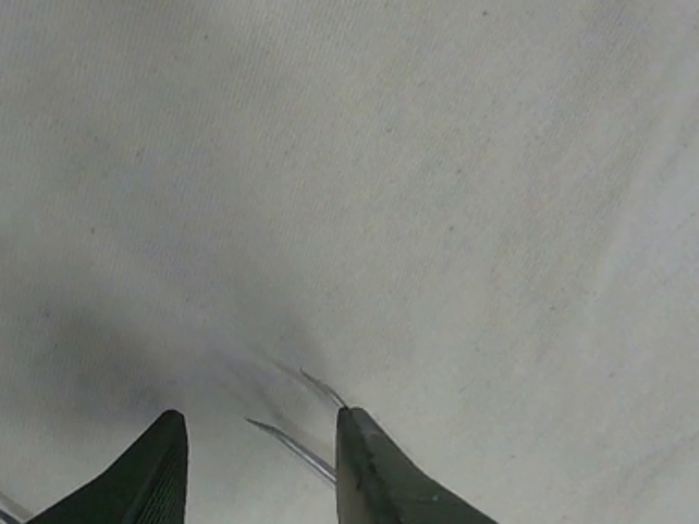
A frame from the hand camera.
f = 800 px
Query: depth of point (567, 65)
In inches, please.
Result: 5.9
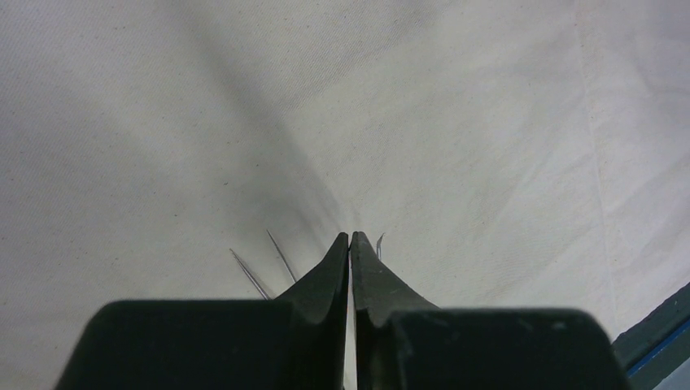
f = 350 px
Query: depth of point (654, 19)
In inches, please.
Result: 7.7
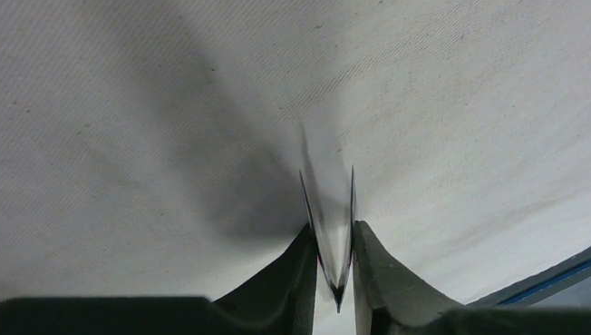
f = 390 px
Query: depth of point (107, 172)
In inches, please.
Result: 3.8
